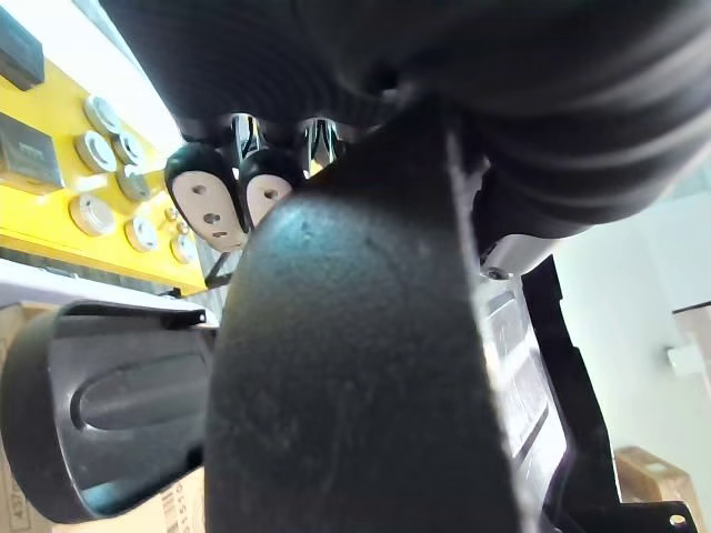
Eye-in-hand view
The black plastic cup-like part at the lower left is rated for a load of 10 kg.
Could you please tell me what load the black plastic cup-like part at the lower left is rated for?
It is rated for a load of 10 kg.

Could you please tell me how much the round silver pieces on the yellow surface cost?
I'm sorry, but the price of the round silver pieces can't be told from this photo.

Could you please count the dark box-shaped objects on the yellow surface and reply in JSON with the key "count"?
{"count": 2}

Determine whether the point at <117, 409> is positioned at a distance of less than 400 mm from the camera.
Yes

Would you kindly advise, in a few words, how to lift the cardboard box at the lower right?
Support it from underneath.

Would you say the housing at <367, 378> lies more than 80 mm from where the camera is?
No

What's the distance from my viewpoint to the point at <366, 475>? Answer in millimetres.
53 mm

